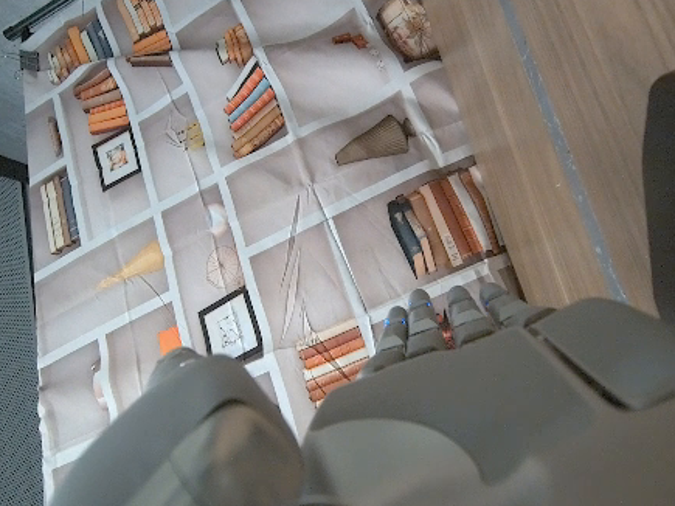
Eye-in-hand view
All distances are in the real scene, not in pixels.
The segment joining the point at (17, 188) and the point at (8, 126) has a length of 207 millimetres.
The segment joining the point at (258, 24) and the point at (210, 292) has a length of 492 millimetres.
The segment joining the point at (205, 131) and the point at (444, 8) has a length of 460 millimetres.
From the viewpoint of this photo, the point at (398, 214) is 531 millimetres away.
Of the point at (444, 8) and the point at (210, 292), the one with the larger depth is the point at (210, 292).
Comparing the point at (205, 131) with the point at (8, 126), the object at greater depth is the point at (8, 126).
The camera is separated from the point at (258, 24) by 716 millimetres.
